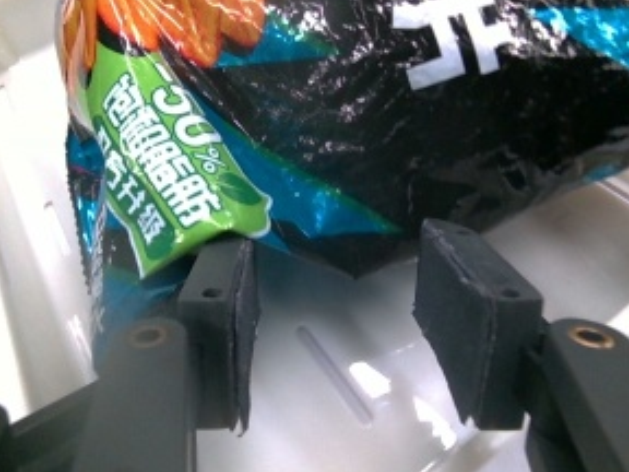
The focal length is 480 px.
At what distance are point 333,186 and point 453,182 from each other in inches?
1.08

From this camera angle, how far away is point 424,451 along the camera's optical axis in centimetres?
12.7

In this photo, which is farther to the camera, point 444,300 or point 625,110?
point 625,110

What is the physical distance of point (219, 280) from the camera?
7.8cm

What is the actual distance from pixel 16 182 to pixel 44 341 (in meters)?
0.09

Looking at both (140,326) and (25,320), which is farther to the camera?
(25,320)

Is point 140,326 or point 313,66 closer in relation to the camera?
point 140,326

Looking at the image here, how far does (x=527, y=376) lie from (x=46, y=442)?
0.07m

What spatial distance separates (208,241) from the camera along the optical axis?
91mm

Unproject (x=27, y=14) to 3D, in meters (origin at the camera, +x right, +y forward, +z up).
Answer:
(-0.167, 0.266, 0.129)

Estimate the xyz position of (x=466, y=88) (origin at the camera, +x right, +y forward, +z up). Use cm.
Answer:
(3.2, 10.1, 3.1)

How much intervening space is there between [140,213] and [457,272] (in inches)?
2.41

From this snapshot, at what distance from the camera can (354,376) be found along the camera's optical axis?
0.14 m

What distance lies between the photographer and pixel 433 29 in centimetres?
9.3

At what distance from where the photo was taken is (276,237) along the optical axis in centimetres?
9.7

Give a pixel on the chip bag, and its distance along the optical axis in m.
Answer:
(359, 105), 0.095 m

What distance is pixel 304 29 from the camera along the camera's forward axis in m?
0.09

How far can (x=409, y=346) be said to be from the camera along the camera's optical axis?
14.6 centimetres
